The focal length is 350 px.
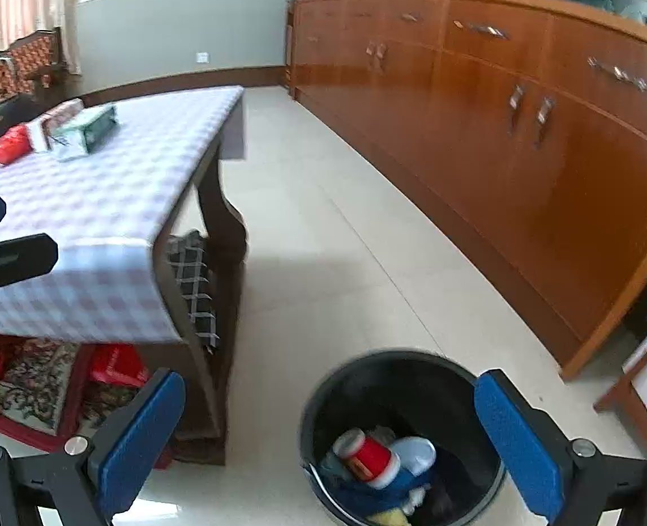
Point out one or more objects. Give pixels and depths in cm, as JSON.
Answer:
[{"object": "green-and-white box", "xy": [90, 132], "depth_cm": 34.9}, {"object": "white cup", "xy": [415, 453], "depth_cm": 46.5}, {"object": "red can", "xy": [369, 454], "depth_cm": 41.9}, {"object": "pale tiled floor", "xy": [325, 242], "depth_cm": 98.5}]

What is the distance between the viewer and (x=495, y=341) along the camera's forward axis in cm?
73.6

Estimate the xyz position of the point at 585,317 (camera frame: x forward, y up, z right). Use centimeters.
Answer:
(58.6, -11.3, 56.2)

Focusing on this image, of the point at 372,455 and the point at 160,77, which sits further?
the point at 160,77

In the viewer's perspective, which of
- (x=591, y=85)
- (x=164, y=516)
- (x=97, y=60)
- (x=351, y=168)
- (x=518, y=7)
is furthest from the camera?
(x=97, y=60)

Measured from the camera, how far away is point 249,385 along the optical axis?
0.624 metres

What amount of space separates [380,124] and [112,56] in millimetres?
2243

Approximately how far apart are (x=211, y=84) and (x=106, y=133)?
245.0 centimetres

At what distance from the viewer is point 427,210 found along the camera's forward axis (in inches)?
43.54

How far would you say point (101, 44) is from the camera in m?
1.865

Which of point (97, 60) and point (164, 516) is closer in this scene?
point (164, 516)

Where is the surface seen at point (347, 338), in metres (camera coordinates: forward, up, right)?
(0.728, -0.159, 0.050)

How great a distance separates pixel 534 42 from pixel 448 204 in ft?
1.816

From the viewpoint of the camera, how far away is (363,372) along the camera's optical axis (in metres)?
0.413

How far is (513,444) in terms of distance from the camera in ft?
0.246

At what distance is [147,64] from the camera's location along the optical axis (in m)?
2.130

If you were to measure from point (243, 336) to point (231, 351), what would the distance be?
0.125 meters

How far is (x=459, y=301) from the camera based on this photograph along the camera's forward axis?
83.1cm
